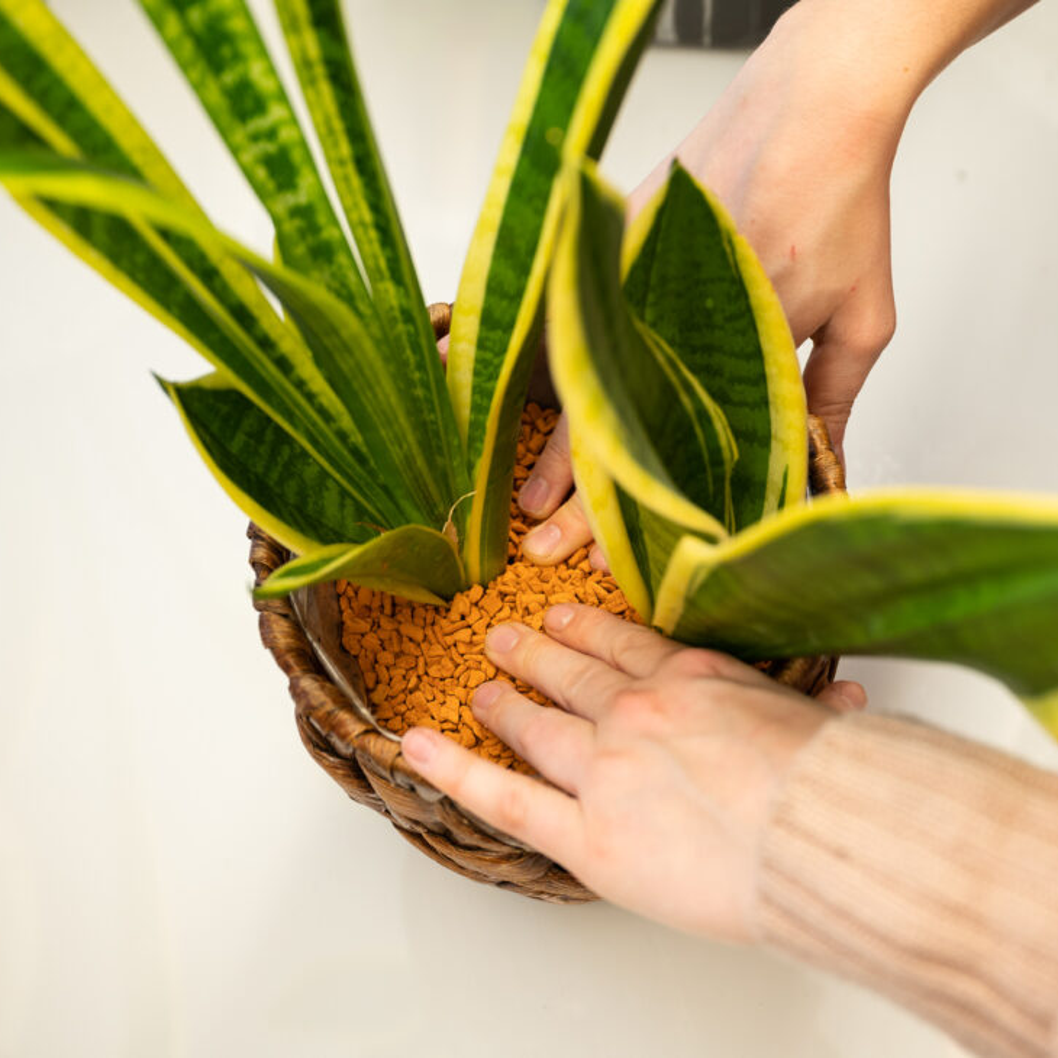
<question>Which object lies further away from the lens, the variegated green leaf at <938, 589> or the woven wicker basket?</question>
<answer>The woven wicker basket</answer>
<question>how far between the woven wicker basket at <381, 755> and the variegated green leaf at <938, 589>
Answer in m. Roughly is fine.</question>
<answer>Approximately 0.25 m</answer>
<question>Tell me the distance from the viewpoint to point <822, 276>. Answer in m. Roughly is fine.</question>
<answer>Approximately 0.73 m</answer>
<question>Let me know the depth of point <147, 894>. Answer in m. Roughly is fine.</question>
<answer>Approximately 0.79 m</answer>
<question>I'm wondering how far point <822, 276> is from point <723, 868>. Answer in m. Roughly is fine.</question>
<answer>Approximately 0.30 m</answer>
